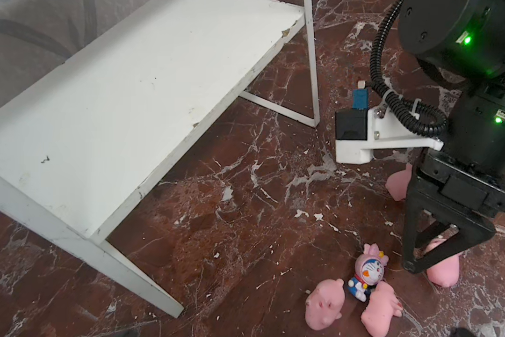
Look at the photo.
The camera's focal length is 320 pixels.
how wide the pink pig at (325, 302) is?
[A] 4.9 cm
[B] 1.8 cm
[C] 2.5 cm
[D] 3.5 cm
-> D
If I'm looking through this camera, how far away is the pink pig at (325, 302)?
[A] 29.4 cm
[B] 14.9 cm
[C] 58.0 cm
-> A
